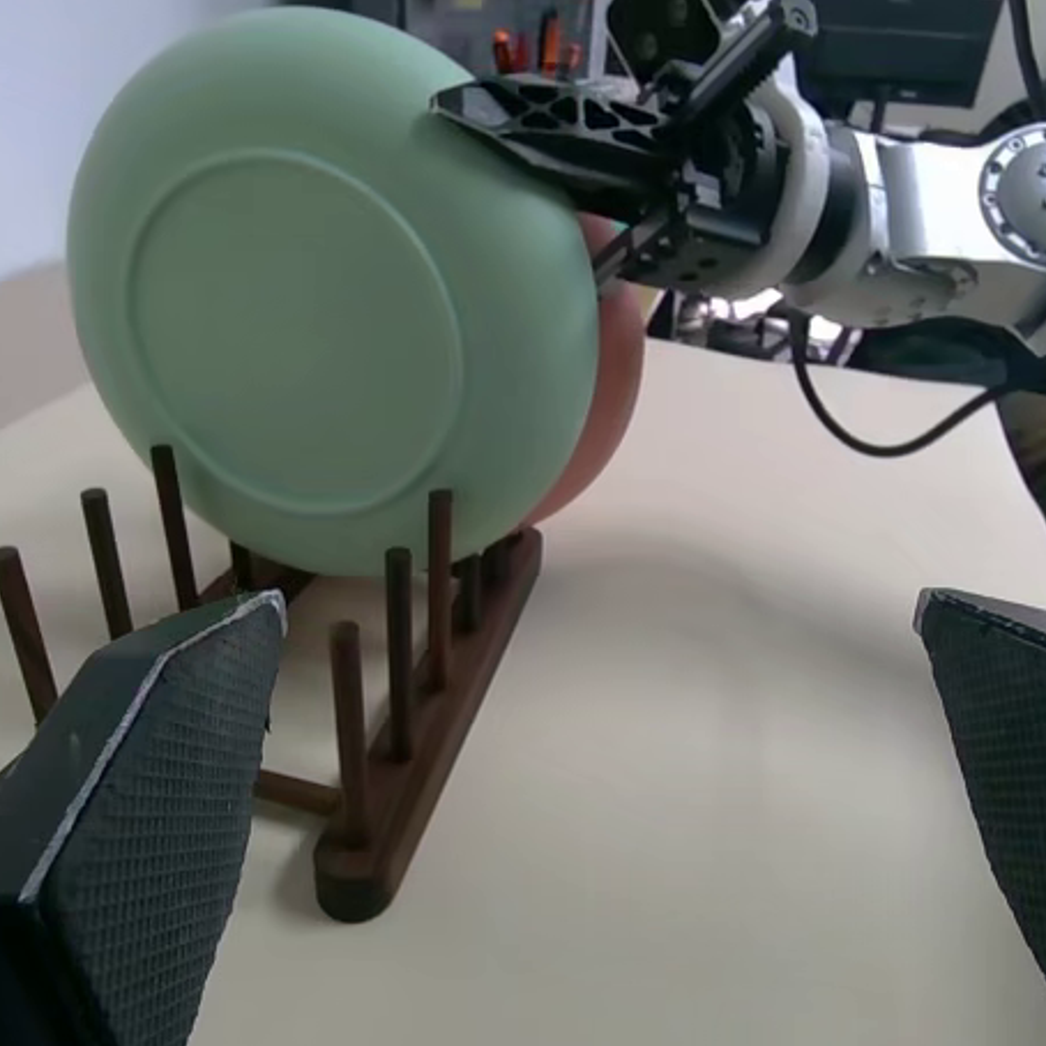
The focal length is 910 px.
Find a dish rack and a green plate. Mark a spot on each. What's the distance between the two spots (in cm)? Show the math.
Dish rack: pixel (376, 809), depth ≈ 27.5 cm
Green plate: pixel (330, 302), depth ≈ 28.3 cm
Gap in the image plane ≈ 15.7 cm
Depth gap = 28.3 - 27.5 = 0.8 cm
Distance = √(gap in the image plane² + depth gap²) = √(15.7² + 0.8²) = 15.7 cm
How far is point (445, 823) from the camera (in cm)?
29.3
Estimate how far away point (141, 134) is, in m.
0.276
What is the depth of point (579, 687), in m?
0.356
